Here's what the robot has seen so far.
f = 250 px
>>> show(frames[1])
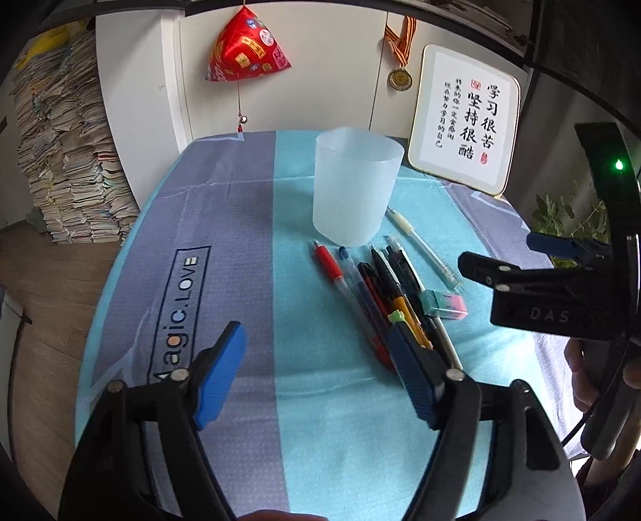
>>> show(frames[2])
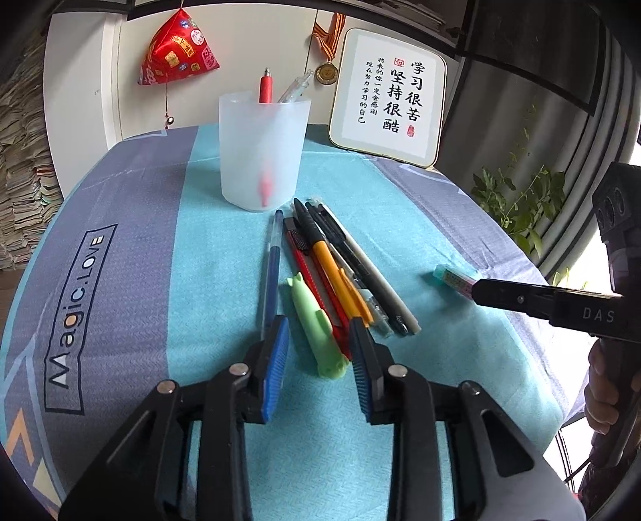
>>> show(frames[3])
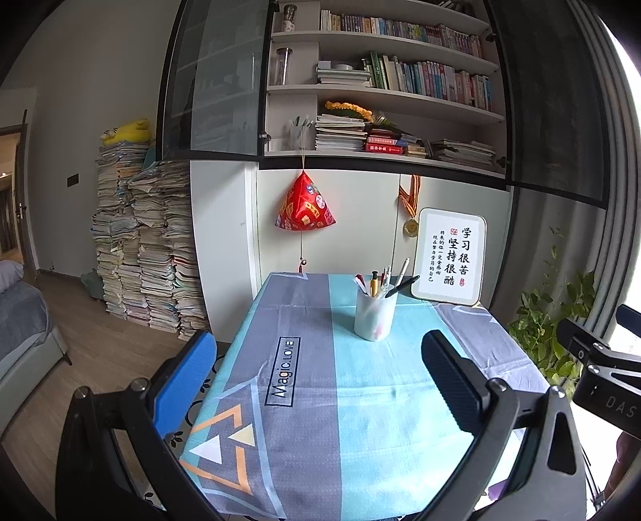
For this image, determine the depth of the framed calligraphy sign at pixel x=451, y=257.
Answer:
23 inches.
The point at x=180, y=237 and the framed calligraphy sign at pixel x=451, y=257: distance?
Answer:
Approximately 41 inches.
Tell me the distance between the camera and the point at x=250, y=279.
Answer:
36 inches, roughly.
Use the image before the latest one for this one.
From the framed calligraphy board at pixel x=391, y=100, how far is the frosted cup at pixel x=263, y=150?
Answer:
I'd say 12 inches.
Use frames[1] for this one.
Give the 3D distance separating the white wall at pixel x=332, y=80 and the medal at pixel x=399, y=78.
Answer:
My estimate is 7 inches.
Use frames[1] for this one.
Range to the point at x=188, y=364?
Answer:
It's roughly 6 inches from the lens.
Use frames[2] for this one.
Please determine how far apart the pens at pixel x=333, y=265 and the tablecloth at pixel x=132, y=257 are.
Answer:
About 6 inches, straight-line.
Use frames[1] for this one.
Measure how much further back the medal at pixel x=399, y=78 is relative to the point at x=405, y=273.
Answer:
Around 11 inches, I think.
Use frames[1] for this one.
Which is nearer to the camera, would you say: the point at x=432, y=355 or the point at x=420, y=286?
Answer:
I'd say the point at x=432, y=355.
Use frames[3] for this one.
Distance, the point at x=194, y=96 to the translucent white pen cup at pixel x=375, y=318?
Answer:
I get 24 inches.
